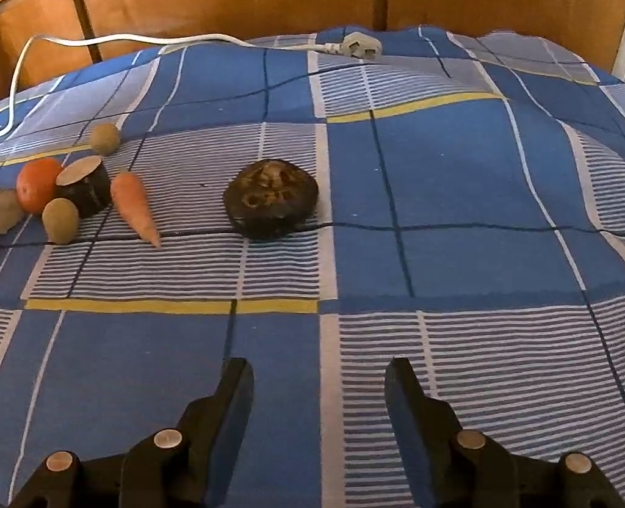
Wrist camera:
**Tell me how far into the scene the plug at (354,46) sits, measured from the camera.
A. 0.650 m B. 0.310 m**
B.

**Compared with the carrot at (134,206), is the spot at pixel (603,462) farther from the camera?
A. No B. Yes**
A.

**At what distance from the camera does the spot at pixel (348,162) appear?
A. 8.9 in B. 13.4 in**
A.

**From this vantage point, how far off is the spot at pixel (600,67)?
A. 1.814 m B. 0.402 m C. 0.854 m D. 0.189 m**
B.

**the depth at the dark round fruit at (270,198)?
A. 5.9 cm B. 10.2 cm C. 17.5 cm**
C.

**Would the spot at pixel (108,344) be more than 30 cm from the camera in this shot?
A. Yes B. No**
B.

